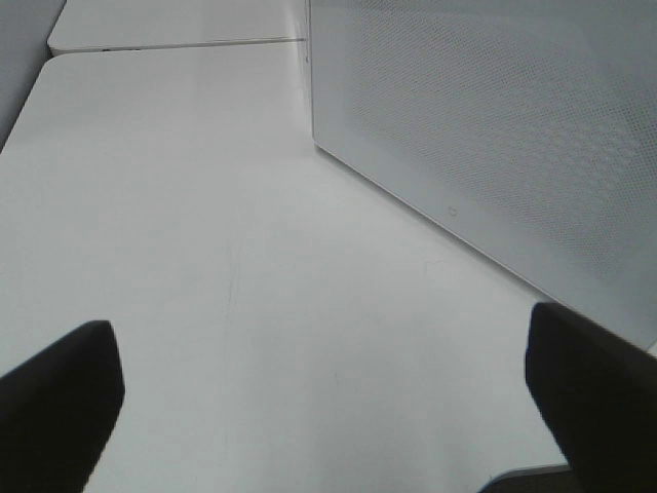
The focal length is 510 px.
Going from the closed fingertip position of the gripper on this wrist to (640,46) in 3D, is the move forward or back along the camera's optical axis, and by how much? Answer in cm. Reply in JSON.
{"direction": "forward", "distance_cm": 13.8}

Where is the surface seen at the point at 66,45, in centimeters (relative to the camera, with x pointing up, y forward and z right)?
(24.7, 70.9, -36.1)

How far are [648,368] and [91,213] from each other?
1.634 feet

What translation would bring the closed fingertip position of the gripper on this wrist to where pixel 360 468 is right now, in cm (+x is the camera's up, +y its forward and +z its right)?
(-12.8, 21.2, 2.2)

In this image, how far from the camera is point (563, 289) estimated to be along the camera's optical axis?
395 millimetres

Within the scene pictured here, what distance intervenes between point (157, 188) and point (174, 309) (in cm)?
15.0

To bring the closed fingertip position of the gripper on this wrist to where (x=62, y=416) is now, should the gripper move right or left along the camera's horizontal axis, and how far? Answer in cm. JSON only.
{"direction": "left", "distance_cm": 5.0}

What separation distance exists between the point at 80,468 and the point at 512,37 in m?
0.309

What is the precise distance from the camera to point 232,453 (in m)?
0.342

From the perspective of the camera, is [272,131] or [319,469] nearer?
[319,469]

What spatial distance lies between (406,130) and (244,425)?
26.2cm

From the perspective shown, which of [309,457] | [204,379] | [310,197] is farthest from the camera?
[310,197]

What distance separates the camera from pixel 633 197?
30.5 centimetres

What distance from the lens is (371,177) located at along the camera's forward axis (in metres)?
0.502

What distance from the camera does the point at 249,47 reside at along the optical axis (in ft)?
2.256

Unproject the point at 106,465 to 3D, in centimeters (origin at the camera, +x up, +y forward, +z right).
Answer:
(-16.1, 34.0, -14.6)

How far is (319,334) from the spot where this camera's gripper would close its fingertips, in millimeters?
284

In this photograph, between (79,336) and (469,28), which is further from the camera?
(469,28)

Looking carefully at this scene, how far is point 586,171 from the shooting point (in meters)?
0.320

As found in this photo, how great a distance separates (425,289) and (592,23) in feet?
0.750

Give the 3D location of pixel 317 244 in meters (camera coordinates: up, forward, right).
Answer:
(-0.019, 0.459, -0.008)

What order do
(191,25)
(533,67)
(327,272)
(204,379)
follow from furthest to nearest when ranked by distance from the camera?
(191,25) → (327,272) → (204,379) → (533,67)

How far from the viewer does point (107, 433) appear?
4.48 inches

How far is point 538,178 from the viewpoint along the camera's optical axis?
13.79 inches

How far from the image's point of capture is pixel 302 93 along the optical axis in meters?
0.613

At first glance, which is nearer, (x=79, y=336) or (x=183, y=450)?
(x=79, y=336)
